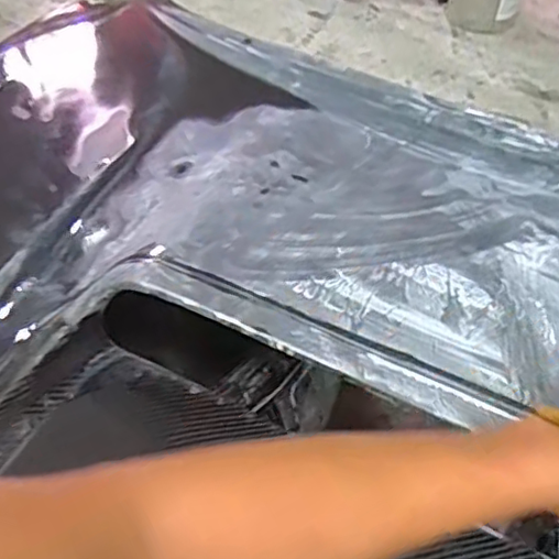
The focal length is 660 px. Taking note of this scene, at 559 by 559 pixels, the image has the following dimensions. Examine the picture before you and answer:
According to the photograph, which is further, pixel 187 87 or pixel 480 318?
pixel 187 87

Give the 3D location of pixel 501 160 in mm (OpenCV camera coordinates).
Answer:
(256, -136, 771)

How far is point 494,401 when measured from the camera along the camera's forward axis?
0.463 meters

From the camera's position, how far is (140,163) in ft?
2.399

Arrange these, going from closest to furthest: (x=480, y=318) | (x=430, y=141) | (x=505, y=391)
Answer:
(x=505, y=391) < (x=480, y=318) < (x=430, y=141)

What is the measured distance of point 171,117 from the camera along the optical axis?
0.807 metres

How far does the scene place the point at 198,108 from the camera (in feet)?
2.682

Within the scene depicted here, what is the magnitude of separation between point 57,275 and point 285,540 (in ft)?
1.337

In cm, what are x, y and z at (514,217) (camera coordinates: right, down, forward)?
(24.0, -6.2, 67.8)

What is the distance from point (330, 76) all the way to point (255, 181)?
0.310 meters

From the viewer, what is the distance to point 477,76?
1.500 metres

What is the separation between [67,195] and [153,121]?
0.529ft

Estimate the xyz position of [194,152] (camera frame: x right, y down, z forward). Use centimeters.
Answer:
(-9.5, -14.0, 75.5)

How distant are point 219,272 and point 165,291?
0.047m

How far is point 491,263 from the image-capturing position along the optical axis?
1.962 feet

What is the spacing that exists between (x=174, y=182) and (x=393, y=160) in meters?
0.243

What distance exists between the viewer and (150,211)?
2.204 feet

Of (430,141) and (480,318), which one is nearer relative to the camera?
(480,318)

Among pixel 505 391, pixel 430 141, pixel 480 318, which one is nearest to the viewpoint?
pixel 505 391

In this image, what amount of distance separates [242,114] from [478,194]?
0.977 ft

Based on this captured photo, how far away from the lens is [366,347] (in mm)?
494

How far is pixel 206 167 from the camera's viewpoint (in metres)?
0.718
